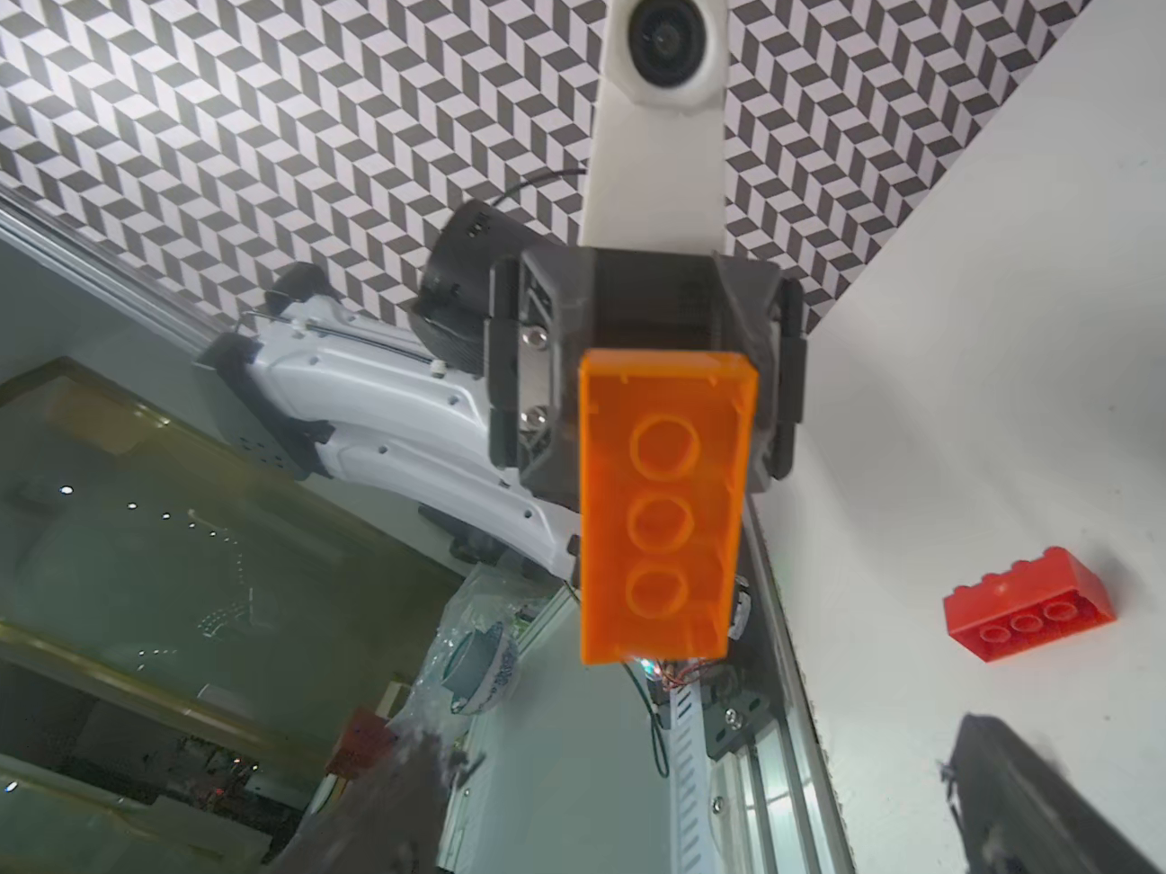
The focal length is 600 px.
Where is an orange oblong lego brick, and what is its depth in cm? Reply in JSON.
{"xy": [658, 511], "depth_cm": 11.7}
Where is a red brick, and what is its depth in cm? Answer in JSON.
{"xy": [1028, 617], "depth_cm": 26.3}
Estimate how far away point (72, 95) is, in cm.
53.6
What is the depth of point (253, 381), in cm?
39.0
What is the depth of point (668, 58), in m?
0.17
